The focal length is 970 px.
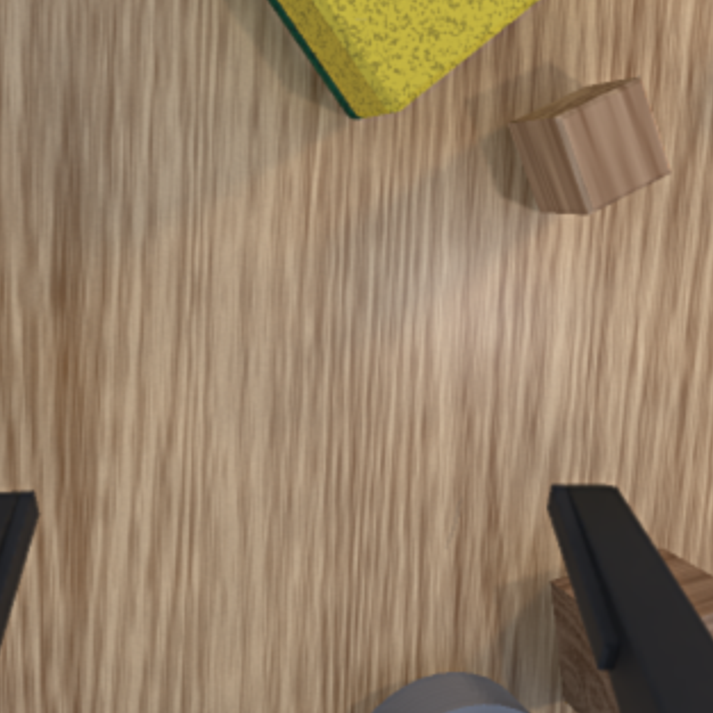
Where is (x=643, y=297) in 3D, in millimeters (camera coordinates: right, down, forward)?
(85, -18, 295)

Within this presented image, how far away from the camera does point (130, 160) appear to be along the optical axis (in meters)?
0.238

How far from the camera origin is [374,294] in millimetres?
266

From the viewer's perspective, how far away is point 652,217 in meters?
0.291

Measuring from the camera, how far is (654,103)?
28.5 centimetres

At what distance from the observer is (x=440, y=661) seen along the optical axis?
0.292 meters

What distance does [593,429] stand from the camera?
0.973 ft

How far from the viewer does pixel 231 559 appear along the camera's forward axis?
0.265 meters

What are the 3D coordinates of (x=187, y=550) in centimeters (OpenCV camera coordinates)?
(-4.5, 5.2, 26.0)

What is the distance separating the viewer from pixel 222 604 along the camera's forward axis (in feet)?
0.873
